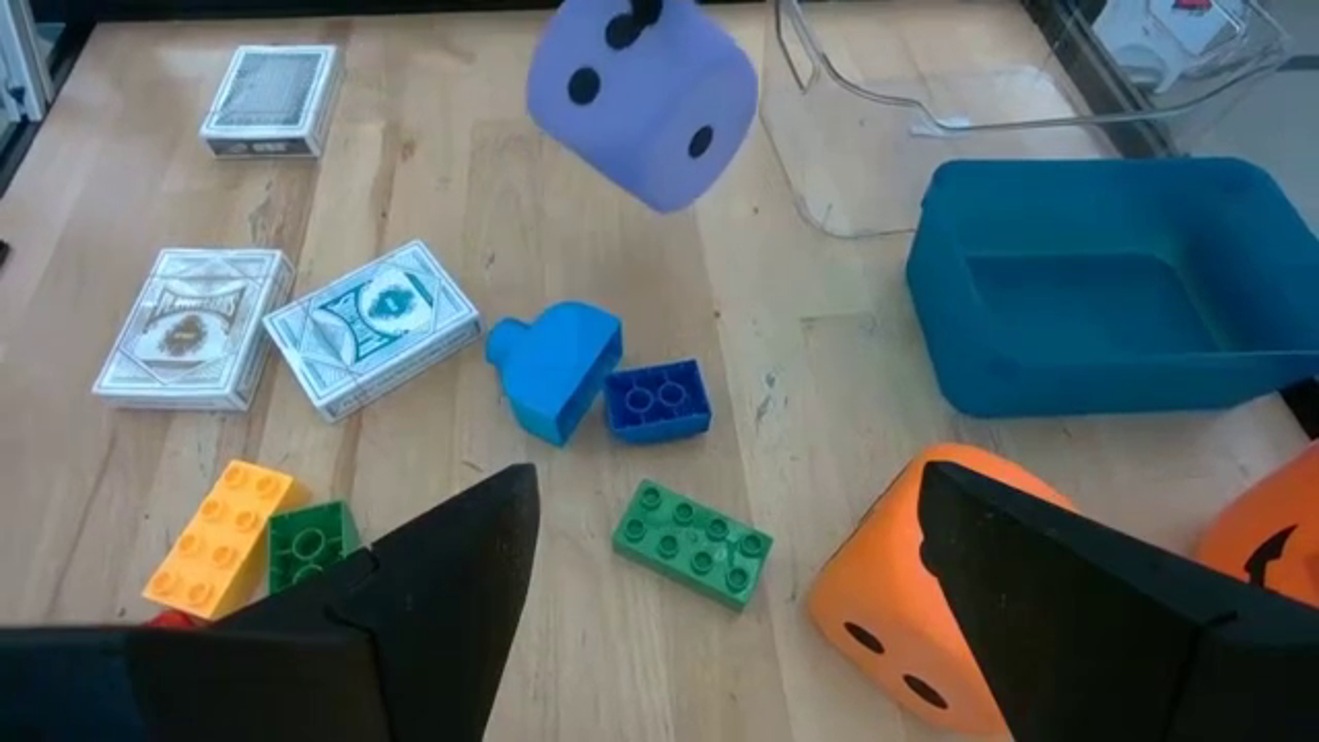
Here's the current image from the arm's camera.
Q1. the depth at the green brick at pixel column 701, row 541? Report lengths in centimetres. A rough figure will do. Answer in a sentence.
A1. By my estimate, the green brick at pixel column 701, row 541 is 29 centimetres from the camera.

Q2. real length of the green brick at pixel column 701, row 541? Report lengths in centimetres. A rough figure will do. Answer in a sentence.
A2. The longest side of the green brick at pixel column 701, row 541 is approximately 6 centimetres.

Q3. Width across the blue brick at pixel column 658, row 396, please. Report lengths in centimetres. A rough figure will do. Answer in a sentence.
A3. The true width of the blue brick at pixel column 658, row 396 is 5 centimetres.

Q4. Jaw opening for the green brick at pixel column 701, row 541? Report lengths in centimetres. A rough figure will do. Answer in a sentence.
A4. To fit around the green brick at pixel column 701, row 541, the fingers should spread 3 centimetres.

